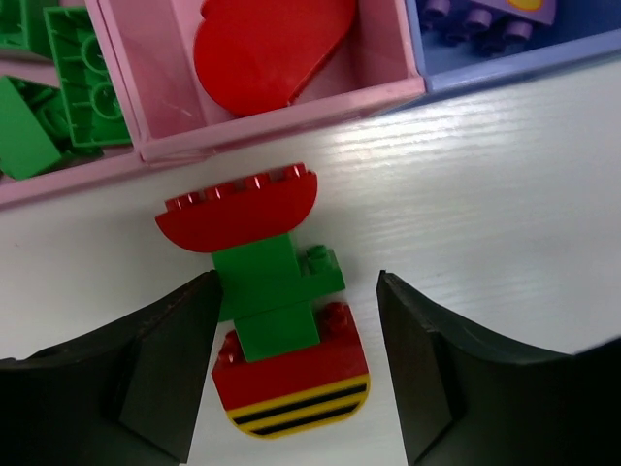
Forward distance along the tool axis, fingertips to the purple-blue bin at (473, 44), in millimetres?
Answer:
Around 81 mm
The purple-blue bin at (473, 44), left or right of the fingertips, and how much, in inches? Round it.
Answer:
Right: 3 in
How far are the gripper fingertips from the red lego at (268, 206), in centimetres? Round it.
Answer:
Around 3 cm
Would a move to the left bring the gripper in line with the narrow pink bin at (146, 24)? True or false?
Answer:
True
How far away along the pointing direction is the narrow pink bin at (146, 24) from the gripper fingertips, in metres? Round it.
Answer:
Around 0.04 m
